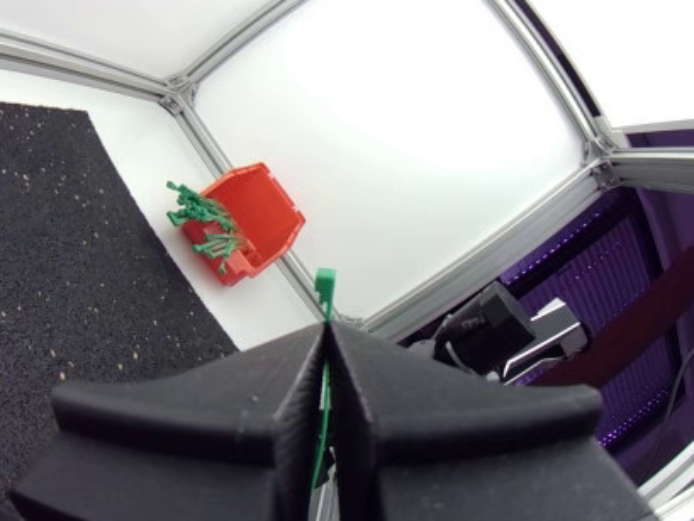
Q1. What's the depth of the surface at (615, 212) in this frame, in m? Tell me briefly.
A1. Maybe 2.362 m.

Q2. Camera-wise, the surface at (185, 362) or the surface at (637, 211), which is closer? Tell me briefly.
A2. I'd say the surface at (185, 362).

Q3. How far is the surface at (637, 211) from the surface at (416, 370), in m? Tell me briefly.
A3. Just about 3.126 m.

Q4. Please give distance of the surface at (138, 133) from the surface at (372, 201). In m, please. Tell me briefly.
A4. That's roughly 0.497 m.

